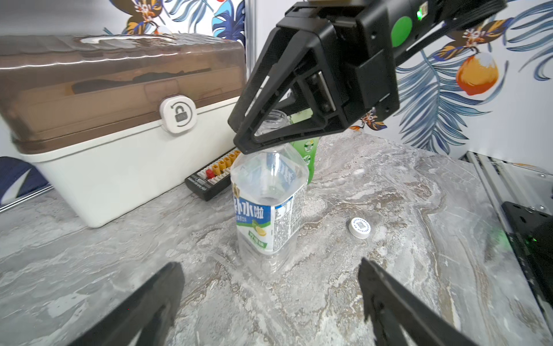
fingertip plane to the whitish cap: 0.17 m
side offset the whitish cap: right by 0.14 m
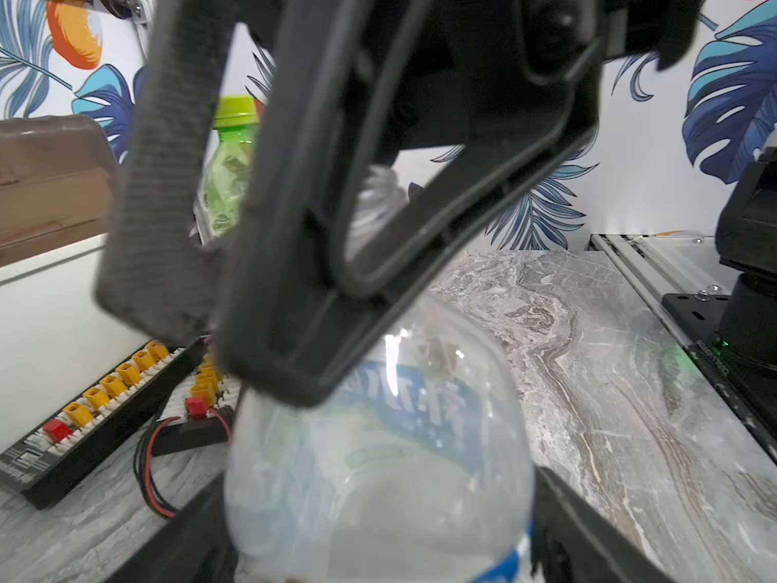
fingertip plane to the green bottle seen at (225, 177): 0.18 m
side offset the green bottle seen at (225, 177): left by 0.11 m
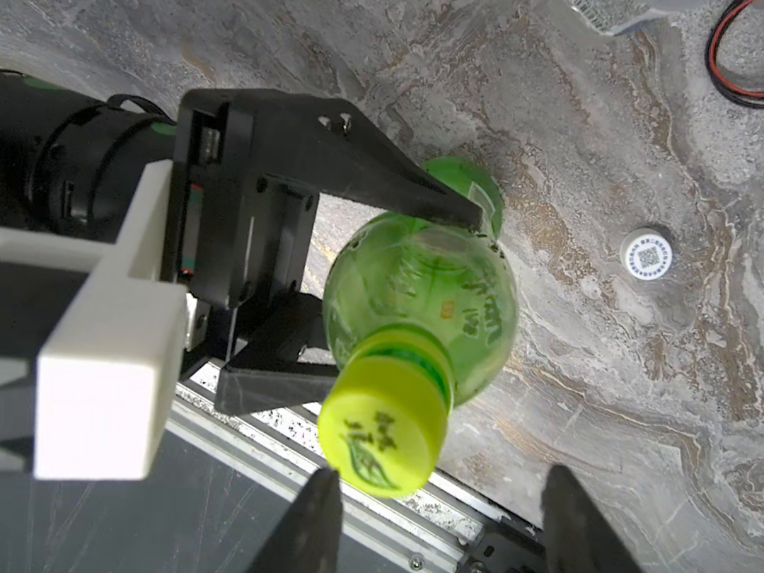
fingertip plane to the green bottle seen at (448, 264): 0.07 m
